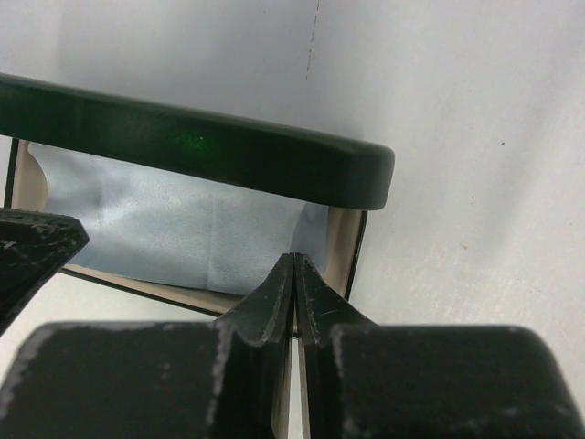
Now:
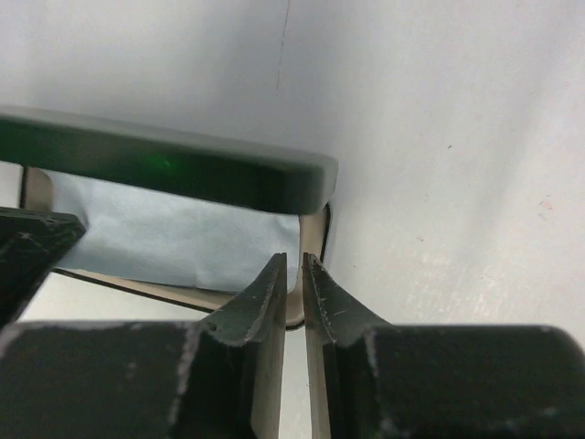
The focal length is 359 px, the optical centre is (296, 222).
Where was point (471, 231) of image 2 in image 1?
[521, 239]
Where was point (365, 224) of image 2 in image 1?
[402, 226]
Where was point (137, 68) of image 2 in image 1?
[149, 39]
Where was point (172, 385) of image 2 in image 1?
on the gripper
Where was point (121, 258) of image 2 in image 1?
[122, 253]
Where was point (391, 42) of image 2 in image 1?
[443, 21]
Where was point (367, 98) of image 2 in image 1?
[412, 84]
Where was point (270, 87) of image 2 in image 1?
[300, 67]
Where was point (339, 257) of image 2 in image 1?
[371, 263]
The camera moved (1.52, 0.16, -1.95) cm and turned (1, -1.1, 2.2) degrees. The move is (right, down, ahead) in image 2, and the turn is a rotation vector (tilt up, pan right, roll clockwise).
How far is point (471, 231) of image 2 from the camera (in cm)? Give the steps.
Same point in image 1: (521, 239)
Lens distortion: small
With the camera's turn undone = (521, 239) rotated by (-1, 1.1, -2.2) degrees = (532, 237)
Parallax in x = 532 - 471 = 61 px
Pixels from centre = 532 - 296 = 236 px
Depth = (focal length * move right - pixels from centre * move ahead) / parallax = (359 * 1.52 - 236 * (-1.95)) / 61 = (545.68 - (-460.2)) / 61 = 1005.88 / 61 = 16.5 cm
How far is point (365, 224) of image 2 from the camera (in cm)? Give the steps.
Same point in image 1: (402, 226)
Lens distortion: small
With the camera's turn undone = (402, 226) rotated by (-1, 1.1, -2.2) degrees = (410, 228)
Parallax in x = 410 - 365 = 45 px
Pixels from centre = 410 - 296 = 114 px
Depth = (focal length * move right - pixels from centre * move ahead) / parallax = (359 * 1.52 - 114 * (-1.95)) / 45 = (545.68 - (-222.3)) / 45 = 767.98 / 45 = 17.1 cm
